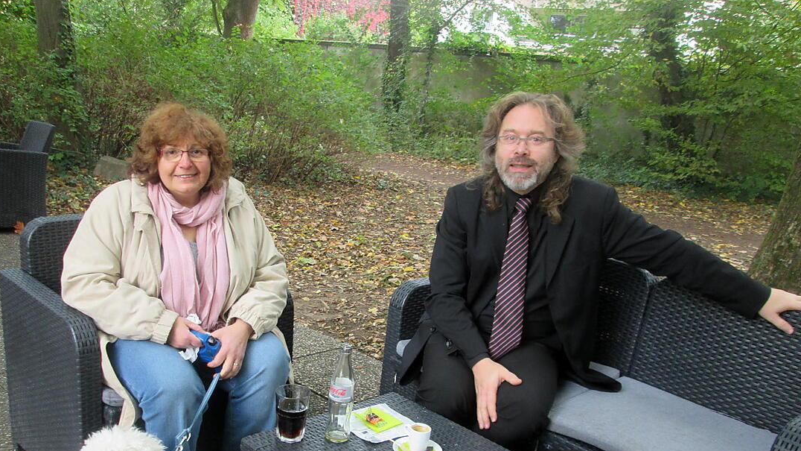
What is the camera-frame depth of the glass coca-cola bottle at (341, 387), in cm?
215.4
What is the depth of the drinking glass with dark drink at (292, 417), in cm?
205.3
